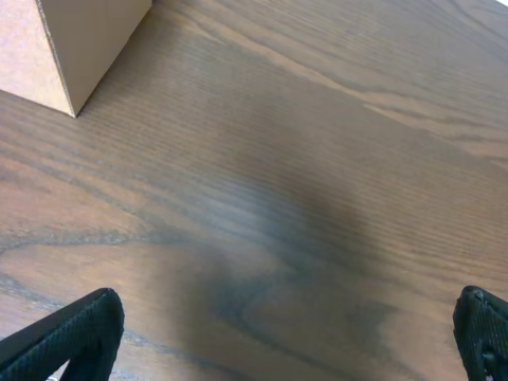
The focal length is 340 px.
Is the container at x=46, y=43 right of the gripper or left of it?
Left, no doubt.
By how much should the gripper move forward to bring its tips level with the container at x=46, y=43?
12.4 cm or so.
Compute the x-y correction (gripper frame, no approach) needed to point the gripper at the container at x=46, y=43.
Go 12.8 cm left and 6.6 cm up.
